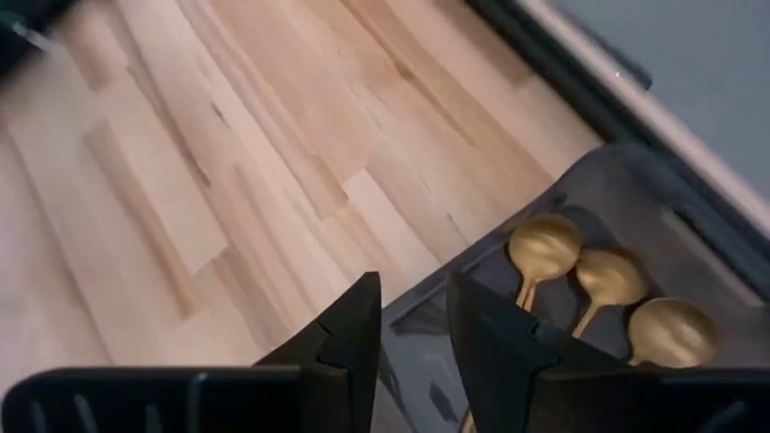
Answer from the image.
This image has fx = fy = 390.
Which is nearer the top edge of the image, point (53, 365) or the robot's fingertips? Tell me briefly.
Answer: The robot's fingertips are nearer the top of the image than point (53, 365).
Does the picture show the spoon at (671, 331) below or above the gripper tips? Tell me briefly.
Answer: In the picture, the spoon at (671, 331) is below the gripper tips.
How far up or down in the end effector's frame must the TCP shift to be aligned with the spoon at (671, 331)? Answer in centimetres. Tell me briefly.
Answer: Go 7.0 cm down.
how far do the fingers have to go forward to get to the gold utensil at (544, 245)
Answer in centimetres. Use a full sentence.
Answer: Ignoring sideways offset, the gold utensil at (544, 245) is ahead of the fingertips along the approach axis by 10.6 cm.
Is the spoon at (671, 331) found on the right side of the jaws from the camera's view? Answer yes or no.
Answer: yes
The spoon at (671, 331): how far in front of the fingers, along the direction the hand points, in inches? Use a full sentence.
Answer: The along-axis distance from the fingertips to the spoon at (671, 331) works out to 2.8 in.
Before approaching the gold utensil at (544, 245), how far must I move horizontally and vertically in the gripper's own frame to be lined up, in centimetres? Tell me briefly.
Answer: Go 8.1 cm to the right and 3.7 cm down.
